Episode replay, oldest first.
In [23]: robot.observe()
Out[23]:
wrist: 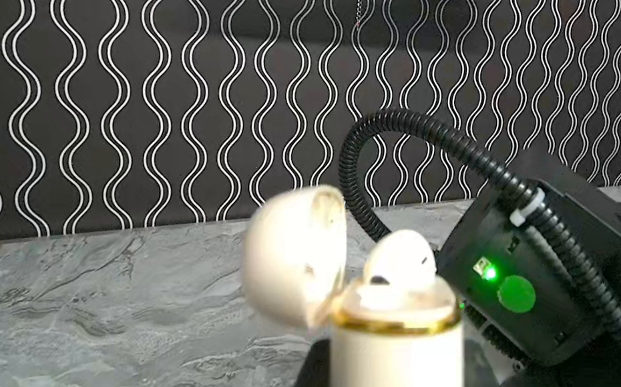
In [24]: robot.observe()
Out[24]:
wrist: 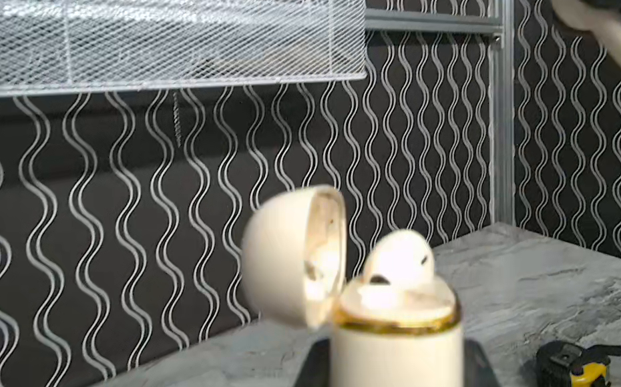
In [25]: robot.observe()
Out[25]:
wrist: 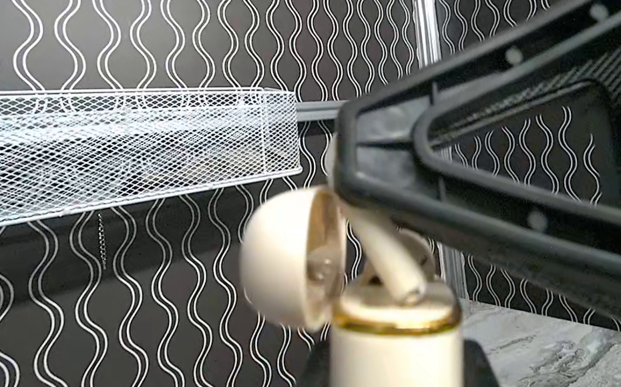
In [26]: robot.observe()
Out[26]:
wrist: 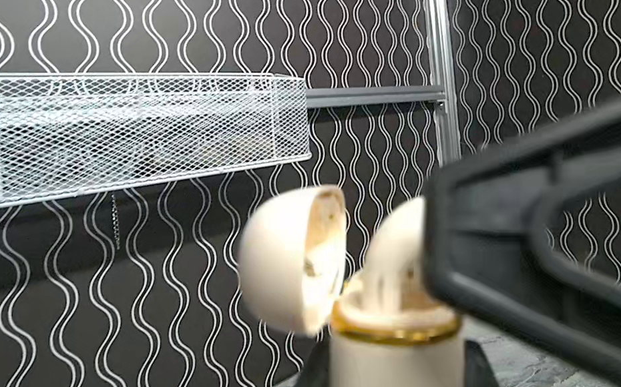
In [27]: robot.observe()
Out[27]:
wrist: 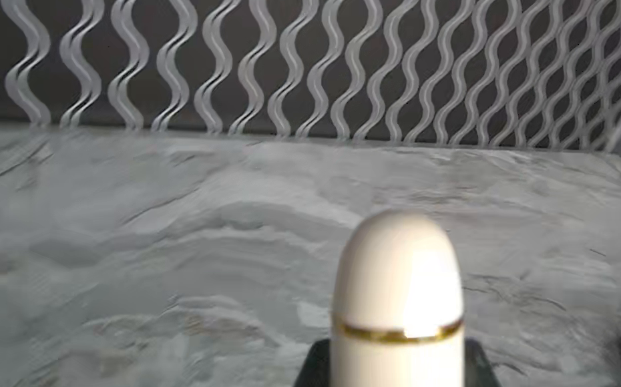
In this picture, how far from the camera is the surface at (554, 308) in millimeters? 431
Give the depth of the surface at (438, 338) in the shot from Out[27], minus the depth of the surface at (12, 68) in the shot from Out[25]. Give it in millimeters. -512
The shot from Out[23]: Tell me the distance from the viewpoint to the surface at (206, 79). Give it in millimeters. 567
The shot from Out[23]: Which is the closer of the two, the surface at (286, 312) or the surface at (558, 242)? surface at (286, 312)
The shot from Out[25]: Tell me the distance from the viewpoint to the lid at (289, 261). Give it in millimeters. 81
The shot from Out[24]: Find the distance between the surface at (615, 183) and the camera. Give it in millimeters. 728
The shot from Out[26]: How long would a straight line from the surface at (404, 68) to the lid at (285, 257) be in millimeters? 908
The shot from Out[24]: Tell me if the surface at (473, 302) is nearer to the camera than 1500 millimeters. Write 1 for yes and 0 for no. 1
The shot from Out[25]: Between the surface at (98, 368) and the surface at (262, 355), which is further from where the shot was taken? surface at (262, 355)
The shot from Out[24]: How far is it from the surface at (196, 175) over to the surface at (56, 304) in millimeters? 191
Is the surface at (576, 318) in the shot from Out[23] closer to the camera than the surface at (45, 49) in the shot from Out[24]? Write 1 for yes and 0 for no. 1
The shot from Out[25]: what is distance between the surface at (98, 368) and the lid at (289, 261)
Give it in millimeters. 632
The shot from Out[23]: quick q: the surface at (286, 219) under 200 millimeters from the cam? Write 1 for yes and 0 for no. 1
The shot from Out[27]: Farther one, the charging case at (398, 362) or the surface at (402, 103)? surface at (402, 103)
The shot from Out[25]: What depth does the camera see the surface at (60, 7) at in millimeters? 601
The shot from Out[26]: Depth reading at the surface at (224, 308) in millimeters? 724
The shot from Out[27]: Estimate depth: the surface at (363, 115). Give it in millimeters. 606
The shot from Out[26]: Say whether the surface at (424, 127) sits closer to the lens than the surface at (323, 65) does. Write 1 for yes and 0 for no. 0
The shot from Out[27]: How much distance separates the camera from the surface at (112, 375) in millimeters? 330
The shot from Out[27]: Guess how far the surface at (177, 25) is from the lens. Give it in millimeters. 482
